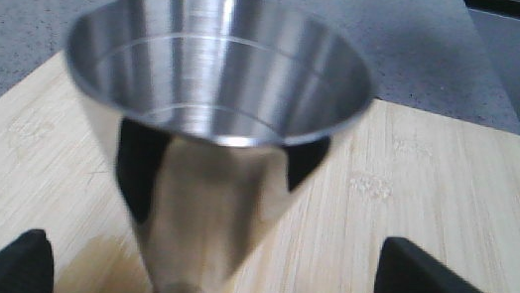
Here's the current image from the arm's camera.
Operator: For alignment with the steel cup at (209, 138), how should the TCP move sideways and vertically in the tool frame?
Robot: 0.1 inches left and 2.0 inches up.
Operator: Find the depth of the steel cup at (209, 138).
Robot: 2.3 inches.
